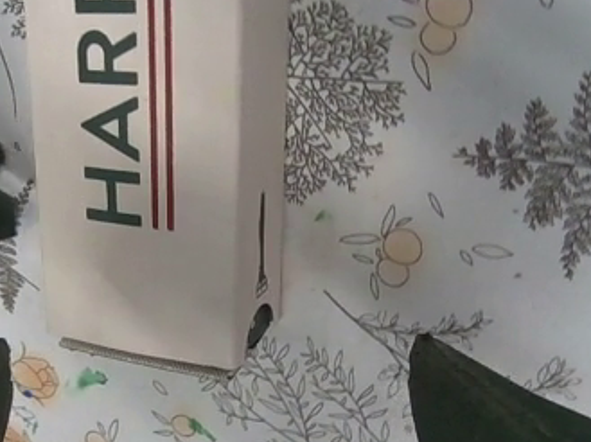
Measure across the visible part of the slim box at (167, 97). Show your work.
Physical span: about 6.3 cm
Opposite edges: (31, 97), (284, 97)
Apparent span = 284 - 31 = 253 px
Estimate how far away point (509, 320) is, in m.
0.180
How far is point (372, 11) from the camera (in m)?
0.170
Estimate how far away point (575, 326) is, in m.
0.174
